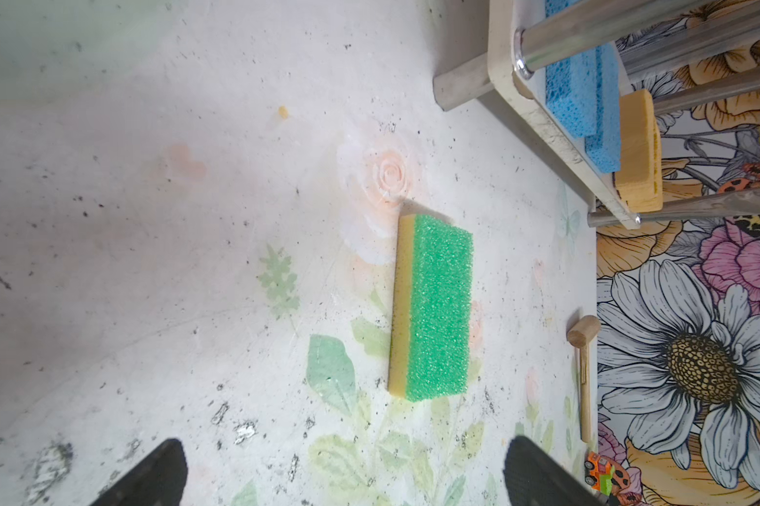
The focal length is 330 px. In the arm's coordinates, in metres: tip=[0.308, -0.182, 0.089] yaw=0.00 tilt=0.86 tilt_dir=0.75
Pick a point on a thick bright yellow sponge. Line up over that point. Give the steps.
Thick bright yellow sponge: pixel (429, 358)
Where the gripper would land: (234, 399)
Error right in the image ≈ 0.124 m
Error up in the image ≈ 0.006 m
Image right, in the arm's axes = (cos(yaw), sin(yaw)) = (cos(0.00), sin(0.00)) = (1.000, 0.000)
Image up, in the arm's axes = (-sin(yaw), cos(yaw)) = (0.000, 1.000)
Move = error right · image right + error up · image up = 0.124 · (1.000, 0.000) + 0.006 · (0.000, 1.000) = (0.124, 0.006) m
New position = tip + move = (0.308, -0.182) + (0.124, 0.006) = (0.432, -0.176) m
Length of the move = √(0.124² + 0.006²) = 0.124 m
Lined up before the move (within 0.02 m)? 0.124 ≥ 0.02, so no
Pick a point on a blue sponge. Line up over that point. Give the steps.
Blue sponge: pixel (601, 145)
Where the gripper would land: (234, 399)
Error right in the image ≈ 0.320 m
Error up in the image ≈ 0.181 m
Image right, in the arm's axes = (cos(yaw), sin(yaw)) = (cos(0.00), sin(0.00)) = (1.000, 0.000)
Image up, in the arm's axes = (-sin(yaw), cos(yaw)) = (0.000, 1.000)
Move = error right · image right + error up · image up = 0.320 · (1.000, 0.000) + 0.181 · (0.000, 1.000) = (0.320, 0.181) m
New position = tip + move = (0.308, -0.182) + (0.320, 0.181) = (0.628, -0.001) m
Length of the move = √(0.320² + 0.181²) = 0.368 m
Lined up before the move (within 0.02 m)? 0.368 ≥ 0.02, so no
